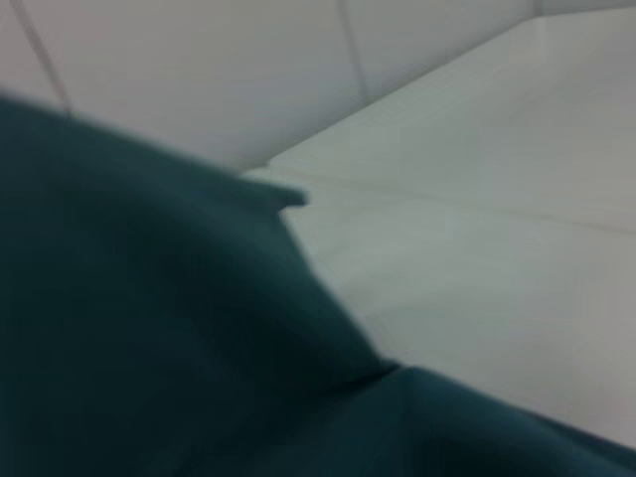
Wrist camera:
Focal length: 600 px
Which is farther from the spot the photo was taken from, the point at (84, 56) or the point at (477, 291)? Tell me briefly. Farther: the point at (84, 56)
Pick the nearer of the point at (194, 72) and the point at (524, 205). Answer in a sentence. The point at (524, 205) is the nearer one.
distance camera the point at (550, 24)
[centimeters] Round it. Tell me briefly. Around 96 cm.
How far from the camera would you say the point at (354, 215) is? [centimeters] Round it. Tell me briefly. Close to 55 cm.
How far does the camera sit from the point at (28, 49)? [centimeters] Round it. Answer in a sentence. The depth is 64 cm.
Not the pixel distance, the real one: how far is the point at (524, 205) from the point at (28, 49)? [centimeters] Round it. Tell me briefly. 53 cm
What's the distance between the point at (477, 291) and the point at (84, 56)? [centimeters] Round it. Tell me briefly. approx 52 cm
